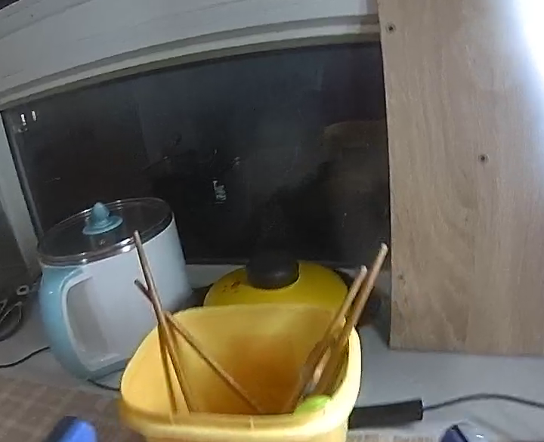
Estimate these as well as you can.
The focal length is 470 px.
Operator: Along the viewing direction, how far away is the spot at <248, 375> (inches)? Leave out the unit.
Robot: 13.1
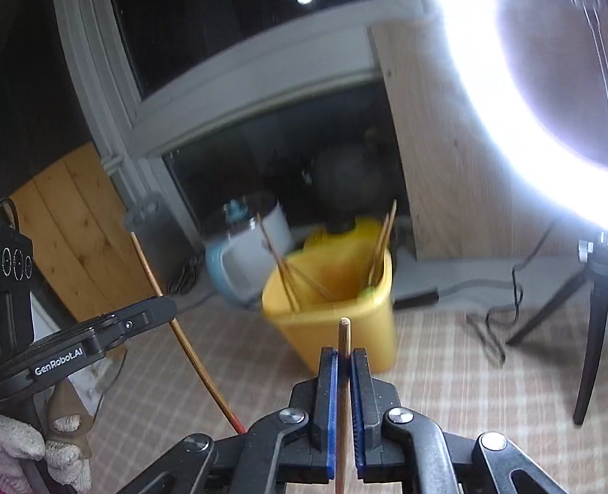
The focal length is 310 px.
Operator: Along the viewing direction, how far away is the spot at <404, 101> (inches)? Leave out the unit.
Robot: 16.0
